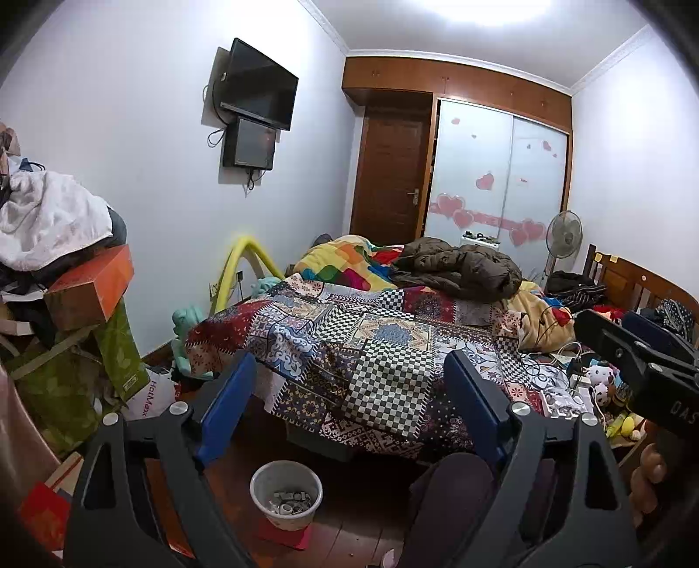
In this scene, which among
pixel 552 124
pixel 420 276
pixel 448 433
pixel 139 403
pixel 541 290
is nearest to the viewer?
pixel 448 433

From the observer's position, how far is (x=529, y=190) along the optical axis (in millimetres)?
2166

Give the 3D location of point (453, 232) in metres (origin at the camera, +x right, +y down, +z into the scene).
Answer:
(1.034, -0.492, 2.518)

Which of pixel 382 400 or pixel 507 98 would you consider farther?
pixel 507 98

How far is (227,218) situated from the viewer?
1439mm

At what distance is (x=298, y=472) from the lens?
0.600 m

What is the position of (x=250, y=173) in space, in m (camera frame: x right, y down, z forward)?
(-0.624, -0.684, 1.514)

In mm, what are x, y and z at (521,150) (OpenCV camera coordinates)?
(1735, -1332, 2066)

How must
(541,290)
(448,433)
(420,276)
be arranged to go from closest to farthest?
(448,433)
(420,276)
(541,290)

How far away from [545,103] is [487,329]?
8.847ft

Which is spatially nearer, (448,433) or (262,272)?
(448,433)

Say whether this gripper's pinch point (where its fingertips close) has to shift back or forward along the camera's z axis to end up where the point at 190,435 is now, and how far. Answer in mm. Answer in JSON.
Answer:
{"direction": "back", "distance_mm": 70}

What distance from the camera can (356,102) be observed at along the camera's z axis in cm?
279.5

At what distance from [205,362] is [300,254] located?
1.832 m

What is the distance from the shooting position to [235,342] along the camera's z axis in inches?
26.60

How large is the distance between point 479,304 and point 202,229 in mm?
1385

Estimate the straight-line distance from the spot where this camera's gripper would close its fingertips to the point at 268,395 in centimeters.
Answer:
55.0

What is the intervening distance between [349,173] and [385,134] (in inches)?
27.16

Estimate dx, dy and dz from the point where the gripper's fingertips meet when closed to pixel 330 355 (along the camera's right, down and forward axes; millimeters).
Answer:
(-52, 156, 544)

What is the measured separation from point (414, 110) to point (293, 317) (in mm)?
3135

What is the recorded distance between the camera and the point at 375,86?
228.1 cm

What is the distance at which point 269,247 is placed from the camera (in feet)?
6.387

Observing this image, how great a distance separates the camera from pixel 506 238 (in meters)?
2.371

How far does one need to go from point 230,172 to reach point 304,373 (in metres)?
1.258

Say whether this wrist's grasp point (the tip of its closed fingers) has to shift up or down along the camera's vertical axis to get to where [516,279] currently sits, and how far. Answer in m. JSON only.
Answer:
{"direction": "up", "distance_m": 0.044}

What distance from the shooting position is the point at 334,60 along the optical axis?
2048mm

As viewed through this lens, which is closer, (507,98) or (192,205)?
(192,205)
